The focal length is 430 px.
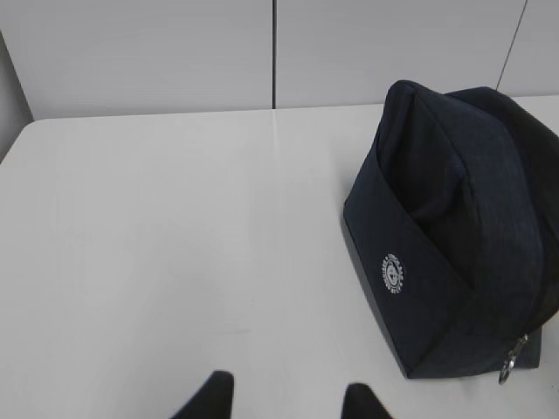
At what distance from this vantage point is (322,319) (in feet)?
1.264

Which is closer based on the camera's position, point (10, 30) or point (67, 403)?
point (67, 403)

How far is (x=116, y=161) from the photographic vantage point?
55.0 centimetres

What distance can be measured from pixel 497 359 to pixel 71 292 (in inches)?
14.31

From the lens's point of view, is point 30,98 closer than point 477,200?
No

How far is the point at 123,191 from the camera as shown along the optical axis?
19.99 inches

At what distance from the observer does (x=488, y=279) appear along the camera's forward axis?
269mm

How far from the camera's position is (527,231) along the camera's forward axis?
0.880 ft

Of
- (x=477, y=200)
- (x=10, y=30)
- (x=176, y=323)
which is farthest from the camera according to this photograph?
(x=10, y=30)

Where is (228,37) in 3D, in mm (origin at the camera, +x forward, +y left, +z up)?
(594, 70, 218)

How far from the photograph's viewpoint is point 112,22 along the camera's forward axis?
1.844 ft

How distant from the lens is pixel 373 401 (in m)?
0.122

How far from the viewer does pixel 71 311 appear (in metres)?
0.387

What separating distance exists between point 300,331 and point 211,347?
0.254 ft

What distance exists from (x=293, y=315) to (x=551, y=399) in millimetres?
212

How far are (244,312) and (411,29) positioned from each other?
0.474 meters

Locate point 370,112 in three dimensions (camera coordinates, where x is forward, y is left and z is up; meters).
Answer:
(0.654, -0.139, 0.127)

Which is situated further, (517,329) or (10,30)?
(10,30)

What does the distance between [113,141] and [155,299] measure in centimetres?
27.5

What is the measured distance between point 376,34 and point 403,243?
0.388m

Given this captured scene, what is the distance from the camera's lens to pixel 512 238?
267mm

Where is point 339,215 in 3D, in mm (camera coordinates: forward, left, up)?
(486, -68, -22)

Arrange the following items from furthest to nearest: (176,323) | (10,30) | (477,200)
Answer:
1. (10,30)
2. (176,323)
3. (477,200)
